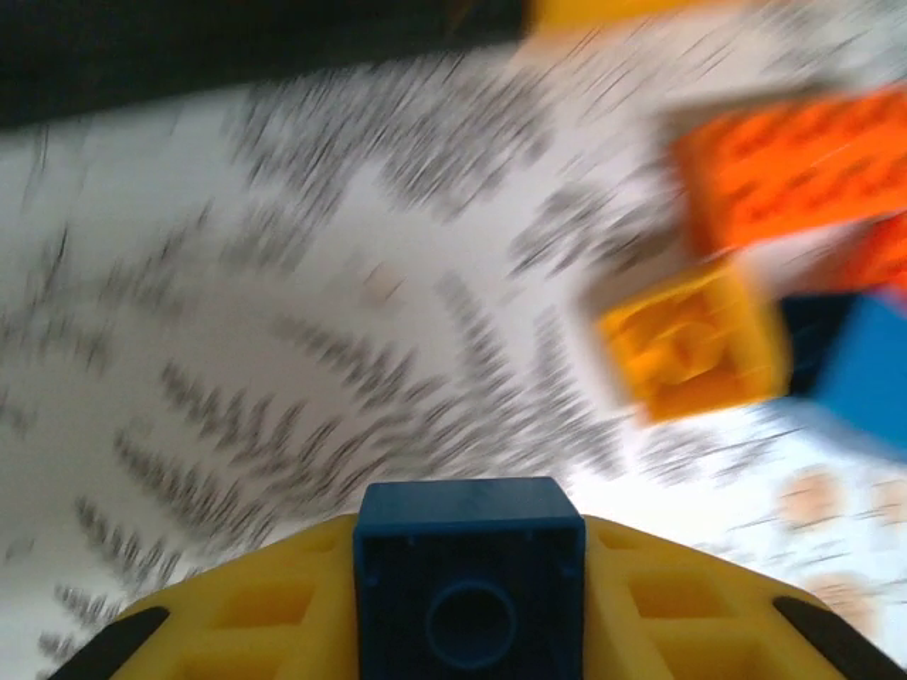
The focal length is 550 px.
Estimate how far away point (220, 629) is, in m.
0.060
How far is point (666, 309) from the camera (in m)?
0.134
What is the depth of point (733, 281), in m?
0.126
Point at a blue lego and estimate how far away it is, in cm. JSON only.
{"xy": [468, 565], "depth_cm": 7.4}
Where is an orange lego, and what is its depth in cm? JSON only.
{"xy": [794, 163], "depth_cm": 13.6}
